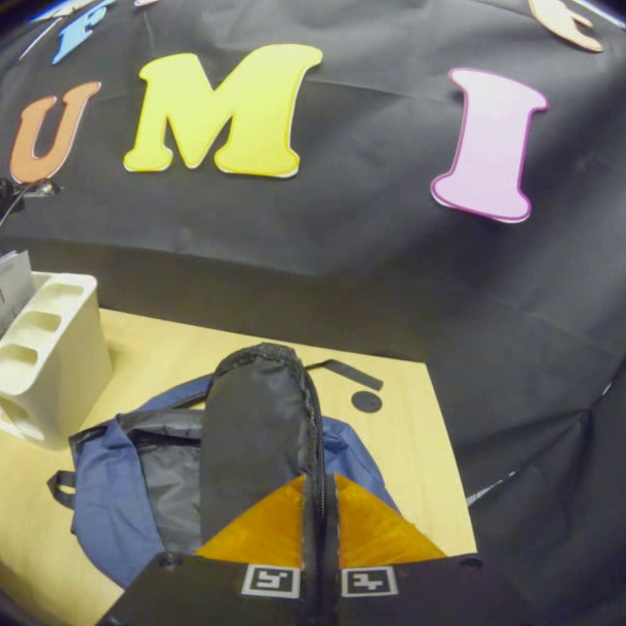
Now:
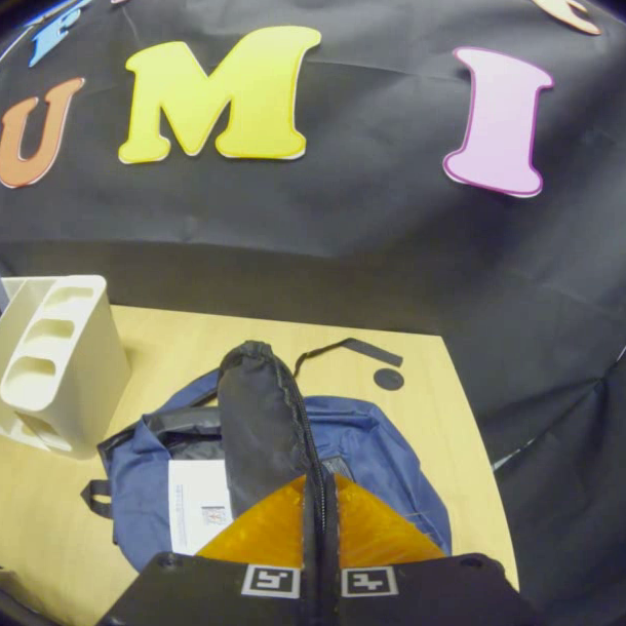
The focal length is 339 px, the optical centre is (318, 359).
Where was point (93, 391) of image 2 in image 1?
[74, 385]
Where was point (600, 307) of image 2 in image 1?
[588, 337]
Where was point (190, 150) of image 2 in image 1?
[190, 162]
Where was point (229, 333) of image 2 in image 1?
[213, 344]
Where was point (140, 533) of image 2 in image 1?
[98, 525]
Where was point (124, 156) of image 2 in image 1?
[129, 164]
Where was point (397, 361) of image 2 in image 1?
[377, 385]
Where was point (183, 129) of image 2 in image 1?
[185, 141]
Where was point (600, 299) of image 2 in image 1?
[589, 328]
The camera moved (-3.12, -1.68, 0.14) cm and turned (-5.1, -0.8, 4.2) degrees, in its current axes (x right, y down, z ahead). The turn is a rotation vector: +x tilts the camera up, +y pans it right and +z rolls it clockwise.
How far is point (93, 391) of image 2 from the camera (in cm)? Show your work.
In image 1: (74, 385)
Lens distortion: too large to triangulate
Depth ≈ 41.2 cm
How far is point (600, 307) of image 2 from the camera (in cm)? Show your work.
In image 1: (588, 337)
Lens distortion: too large to triangulate
Depth ≈ 52.4 cm
